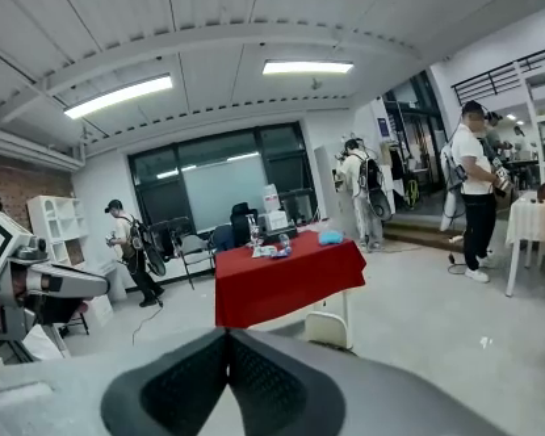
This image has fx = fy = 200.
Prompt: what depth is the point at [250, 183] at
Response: 394 cm

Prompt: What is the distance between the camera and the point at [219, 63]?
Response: 208 cm

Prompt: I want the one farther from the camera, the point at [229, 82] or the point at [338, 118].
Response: the point at [338, 118]

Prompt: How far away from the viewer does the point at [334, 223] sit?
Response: 384 cm

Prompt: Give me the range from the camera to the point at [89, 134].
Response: 231 cm

